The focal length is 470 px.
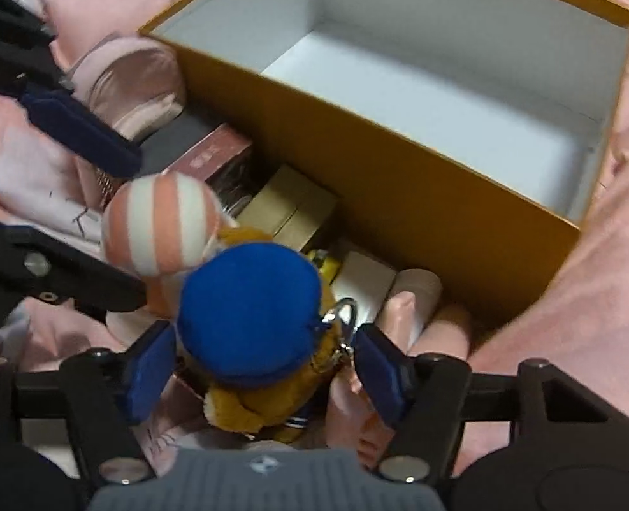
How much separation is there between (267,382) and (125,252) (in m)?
0.08

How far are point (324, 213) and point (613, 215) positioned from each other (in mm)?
186

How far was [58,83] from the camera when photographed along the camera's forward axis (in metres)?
0.15

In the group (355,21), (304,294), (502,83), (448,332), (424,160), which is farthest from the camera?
(355,21)

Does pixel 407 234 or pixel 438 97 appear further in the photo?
pixel 438 97

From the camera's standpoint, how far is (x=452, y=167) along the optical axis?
20.3cm

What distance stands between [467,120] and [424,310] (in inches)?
7.18

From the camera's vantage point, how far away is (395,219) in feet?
0.87

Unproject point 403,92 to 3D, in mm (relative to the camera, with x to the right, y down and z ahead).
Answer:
(79, -139, 391)

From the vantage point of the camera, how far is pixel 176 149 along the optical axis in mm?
274

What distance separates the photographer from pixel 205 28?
33.9cm

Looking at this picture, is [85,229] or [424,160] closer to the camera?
[424,160]

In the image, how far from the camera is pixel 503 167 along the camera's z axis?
34.0 centimetres

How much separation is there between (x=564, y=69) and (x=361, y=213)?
227 millimetres

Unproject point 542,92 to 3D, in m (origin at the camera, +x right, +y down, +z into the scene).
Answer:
(0.205, -0.139, 0.369)

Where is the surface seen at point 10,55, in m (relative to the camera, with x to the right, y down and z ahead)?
(-0.107, -0.070, 0.132)

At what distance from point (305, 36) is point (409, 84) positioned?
12.7cm

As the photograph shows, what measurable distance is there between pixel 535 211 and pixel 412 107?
219 millimetres

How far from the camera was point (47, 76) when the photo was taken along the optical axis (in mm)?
147

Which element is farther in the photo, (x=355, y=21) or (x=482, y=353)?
(x=355, y=21)

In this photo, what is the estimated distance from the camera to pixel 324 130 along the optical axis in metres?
0.24

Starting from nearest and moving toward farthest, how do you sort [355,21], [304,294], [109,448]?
[109,448] < [304,294] < [355,21]

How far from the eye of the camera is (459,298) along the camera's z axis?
0.928 feet
